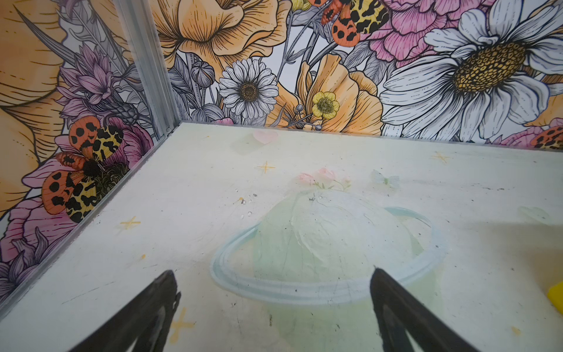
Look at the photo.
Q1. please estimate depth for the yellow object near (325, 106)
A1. 43.0 cm from the camera.

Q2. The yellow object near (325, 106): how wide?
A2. That'd be about 5.6 cm.

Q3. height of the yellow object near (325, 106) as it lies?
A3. It stands 6.3 cm high.

